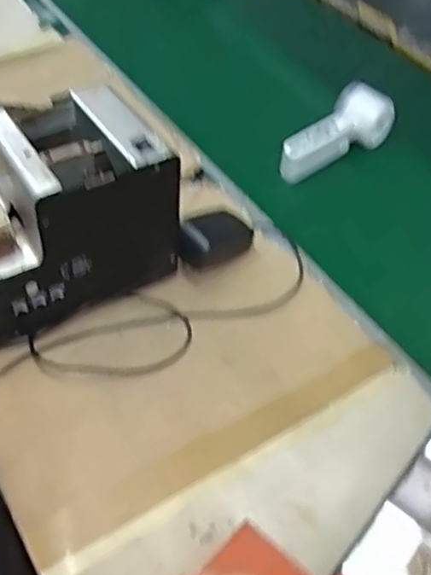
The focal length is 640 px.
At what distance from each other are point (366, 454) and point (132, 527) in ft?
0.621

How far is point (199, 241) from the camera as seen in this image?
0.604 meters

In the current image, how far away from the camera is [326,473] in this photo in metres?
0.499

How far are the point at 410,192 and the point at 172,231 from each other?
33.2cm

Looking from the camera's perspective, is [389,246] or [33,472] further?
[389,246]

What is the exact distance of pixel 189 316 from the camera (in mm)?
598

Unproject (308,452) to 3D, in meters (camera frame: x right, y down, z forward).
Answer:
(0.074, 0.131, 0.508)

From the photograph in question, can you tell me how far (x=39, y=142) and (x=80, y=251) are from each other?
12.1cm

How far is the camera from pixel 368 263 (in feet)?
2.511

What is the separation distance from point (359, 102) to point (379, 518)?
52.8 cm

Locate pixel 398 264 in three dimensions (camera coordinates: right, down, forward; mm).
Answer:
(216, -27, 758)

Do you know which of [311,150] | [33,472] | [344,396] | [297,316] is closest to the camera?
[33,472]

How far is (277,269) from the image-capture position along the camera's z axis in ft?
2.079

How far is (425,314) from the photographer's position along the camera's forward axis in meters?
0.747

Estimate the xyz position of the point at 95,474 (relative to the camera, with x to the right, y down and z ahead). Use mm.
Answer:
(-91, 142, 485)

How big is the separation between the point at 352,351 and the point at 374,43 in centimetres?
65.3

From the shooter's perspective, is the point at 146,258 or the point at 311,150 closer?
the point at 146,258

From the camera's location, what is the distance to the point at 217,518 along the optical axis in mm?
472

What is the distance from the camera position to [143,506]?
1.551 feet

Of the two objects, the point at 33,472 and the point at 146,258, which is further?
the point at 146,258

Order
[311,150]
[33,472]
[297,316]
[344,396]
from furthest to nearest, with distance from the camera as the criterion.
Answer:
1. [311,150]
2. [297,316]
3. [344,396]
4. [33,472]

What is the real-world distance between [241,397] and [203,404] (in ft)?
0.109

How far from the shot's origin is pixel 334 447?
20.06 inches
